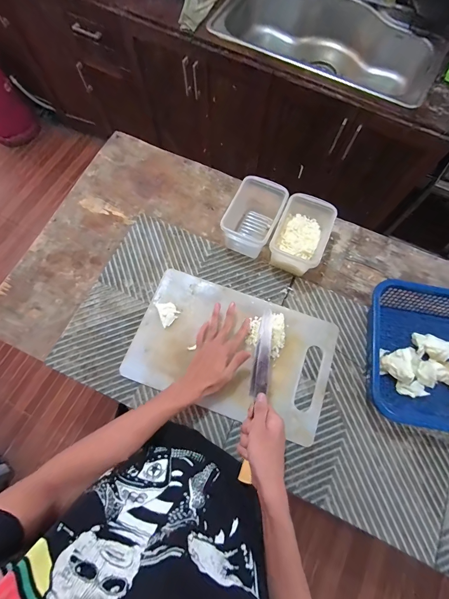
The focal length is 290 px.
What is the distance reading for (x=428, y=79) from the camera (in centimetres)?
99.6

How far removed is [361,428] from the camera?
553mm

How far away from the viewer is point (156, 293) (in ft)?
2.06

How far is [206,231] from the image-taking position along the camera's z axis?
2.289 ft

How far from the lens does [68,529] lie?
0.896 ft

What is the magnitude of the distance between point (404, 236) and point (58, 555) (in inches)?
59.71

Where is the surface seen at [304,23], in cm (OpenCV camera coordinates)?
(33.7, -116.7, 121.5)

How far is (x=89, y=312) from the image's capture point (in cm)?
62.2

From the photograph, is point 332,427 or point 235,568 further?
point 332,427

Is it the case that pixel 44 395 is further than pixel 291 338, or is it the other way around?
pixel 44 395

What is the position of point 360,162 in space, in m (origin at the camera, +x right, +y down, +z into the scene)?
(0.525, -0.527, 1.111)

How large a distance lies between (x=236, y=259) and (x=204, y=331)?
19.3 centimetres

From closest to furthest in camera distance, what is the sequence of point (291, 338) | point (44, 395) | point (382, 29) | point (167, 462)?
point (167, 462), point (291, 338), point (382, 29), point (44, 395)

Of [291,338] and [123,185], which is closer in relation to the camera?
[291,338]

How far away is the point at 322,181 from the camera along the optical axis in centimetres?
129.0

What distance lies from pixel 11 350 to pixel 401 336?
1.72m

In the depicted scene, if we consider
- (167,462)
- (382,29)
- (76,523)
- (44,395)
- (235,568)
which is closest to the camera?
(76,523)

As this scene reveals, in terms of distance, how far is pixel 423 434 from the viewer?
54.7 centimetres

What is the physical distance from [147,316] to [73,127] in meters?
1.80

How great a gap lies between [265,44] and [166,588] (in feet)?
5.80

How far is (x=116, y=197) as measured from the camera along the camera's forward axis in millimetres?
727

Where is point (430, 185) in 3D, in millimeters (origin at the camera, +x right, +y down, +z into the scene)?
(794, -438, 1107)
